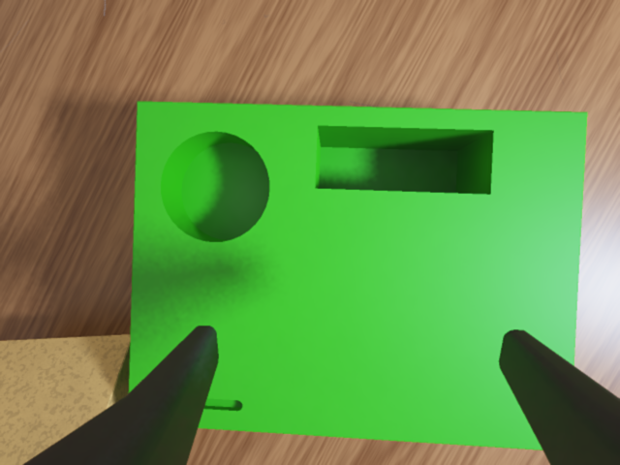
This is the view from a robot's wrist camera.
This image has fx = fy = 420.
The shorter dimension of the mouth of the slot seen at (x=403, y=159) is 2.6 centimetres.
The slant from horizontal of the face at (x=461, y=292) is 0 degrees.
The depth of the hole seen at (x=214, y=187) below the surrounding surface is 2.5 centimetres.
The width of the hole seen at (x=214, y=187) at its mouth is 4.7 centimetres.
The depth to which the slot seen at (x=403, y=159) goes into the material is 4.9 centimetres.
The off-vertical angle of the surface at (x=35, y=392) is 43 degrees.
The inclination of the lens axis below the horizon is 87 degrees.
